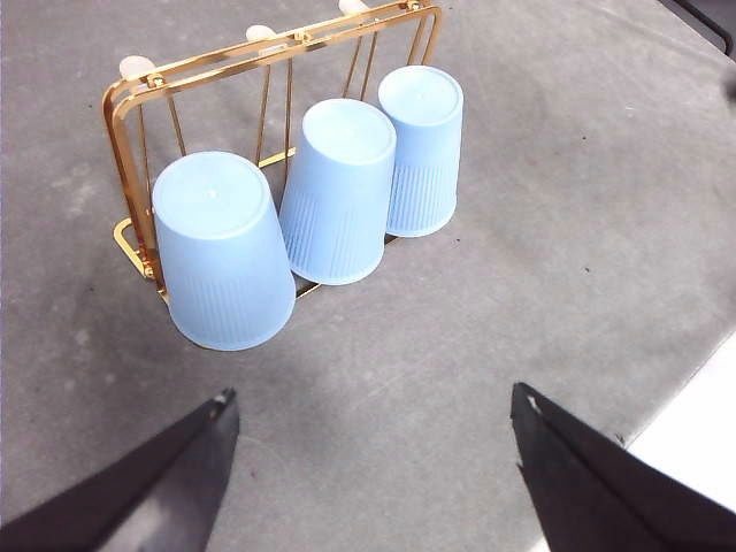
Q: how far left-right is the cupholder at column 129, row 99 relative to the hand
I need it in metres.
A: 0.121 meters left
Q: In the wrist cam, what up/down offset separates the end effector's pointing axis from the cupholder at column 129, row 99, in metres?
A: 0.062 meters up
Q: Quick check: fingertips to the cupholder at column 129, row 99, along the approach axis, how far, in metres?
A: About 0.163 meters
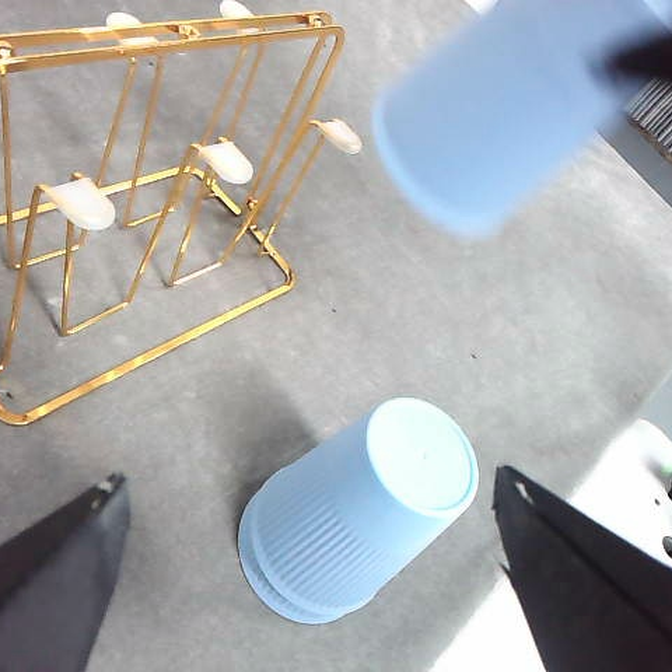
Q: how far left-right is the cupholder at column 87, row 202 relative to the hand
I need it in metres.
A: 0.090 meters left
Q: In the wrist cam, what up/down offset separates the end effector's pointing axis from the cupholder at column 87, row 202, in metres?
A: 0.033 meters up
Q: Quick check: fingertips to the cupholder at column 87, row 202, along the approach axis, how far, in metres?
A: About 0.148 meters
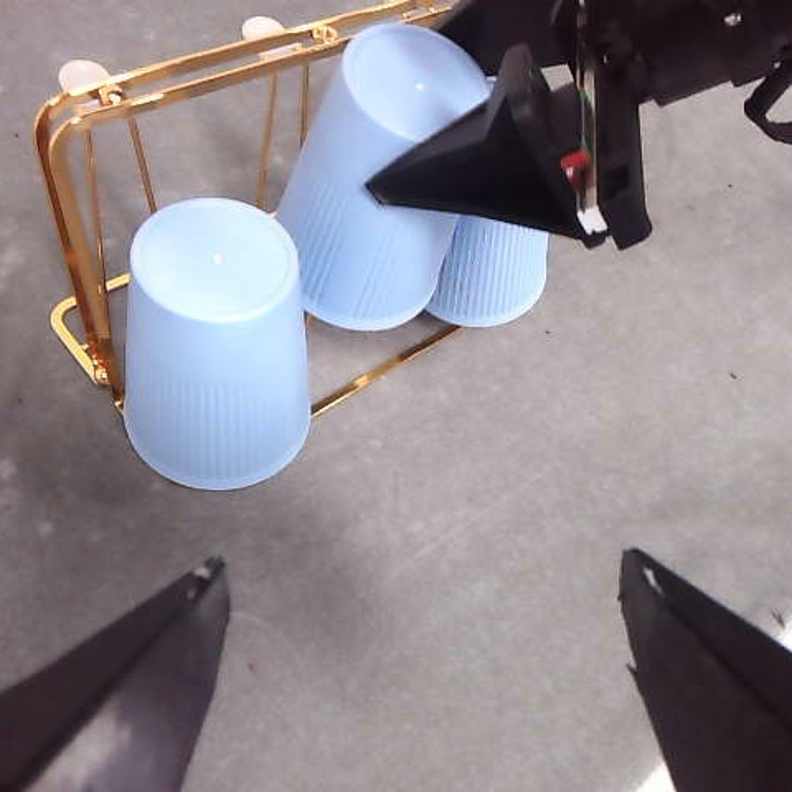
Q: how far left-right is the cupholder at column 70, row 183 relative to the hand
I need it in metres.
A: 0.128 meters left
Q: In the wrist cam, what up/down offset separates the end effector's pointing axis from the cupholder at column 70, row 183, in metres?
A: 0.048 meters up
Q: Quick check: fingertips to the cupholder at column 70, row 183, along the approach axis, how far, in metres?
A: About 0.173 meters
